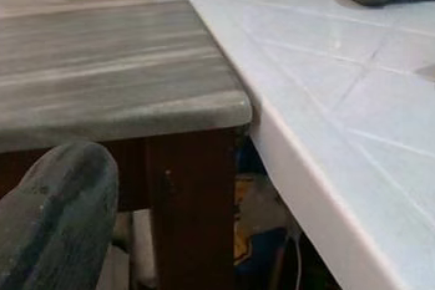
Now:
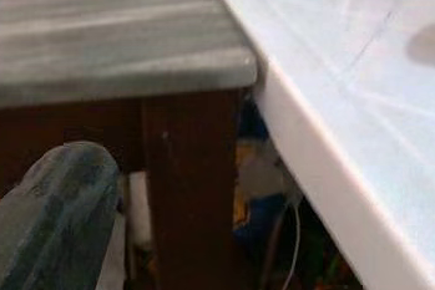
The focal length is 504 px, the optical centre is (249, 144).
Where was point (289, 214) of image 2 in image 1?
[290, 248]
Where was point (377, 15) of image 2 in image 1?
[363, 56]
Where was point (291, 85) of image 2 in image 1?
[283, 124]
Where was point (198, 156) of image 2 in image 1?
[199, 191]
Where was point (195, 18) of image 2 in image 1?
[194, 63]
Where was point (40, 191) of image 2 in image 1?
on the gripper
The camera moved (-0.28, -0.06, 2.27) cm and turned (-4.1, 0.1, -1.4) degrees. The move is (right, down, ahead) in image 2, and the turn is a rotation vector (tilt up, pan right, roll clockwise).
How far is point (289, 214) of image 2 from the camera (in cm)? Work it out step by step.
Same point in image 1: (290, 248)
Lens distortion: small
With the camera's turn undone = (290, 248) rotated by (4.1, -0.1, 1.4) degrees = (287, 212)
Shift in x = 287 - 289 = -2 px, too small to triangulate
Depth by eye ≈ 89.9 cm
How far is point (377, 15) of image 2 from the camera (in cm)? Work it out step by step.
Same point in image 1: (363, 56)
Lens distortion: small
With the camera's turn undone = (363, 56) rotated by (4.1, -0.1, 1.4) degrees = (366, 21)
Shift in x = 366 - 377 = -11 px
Pixels from centre = 366 - 249 = 117 px
Depth = (focal length · move right - pixels from centre · move ahead) / shift = (504 · (-0.28) - 117 · 2.27) / (-11) = (-141.12 - 265.59) / (-11) = -406.71 / (-11) = 37.0 cm
